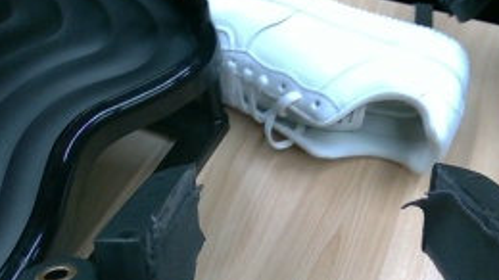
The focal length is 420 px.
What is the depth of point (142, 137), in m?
0.372
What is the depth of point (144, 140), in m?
0.369
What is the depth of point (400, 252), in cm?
31.2
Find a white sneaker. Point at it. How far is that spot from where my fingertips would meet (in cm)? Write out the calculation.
Where the fingertips would meet: at (321, 209), depth ≈ 11.2 cm
White sneaker: at (344, 75), depth ≈ 29.9 cm
Ahead = object depth − fingertip depth = 29.9 − 11.2 = 18.7 cm
Right of the fingertips ≈ 3.3 cm
Down from the fingertips ≈ -9.2 cm
Total distance = √(ahead² + right² + down²) = √(18.7² + 3.3² + (-9.2)²) = 21.1 cm
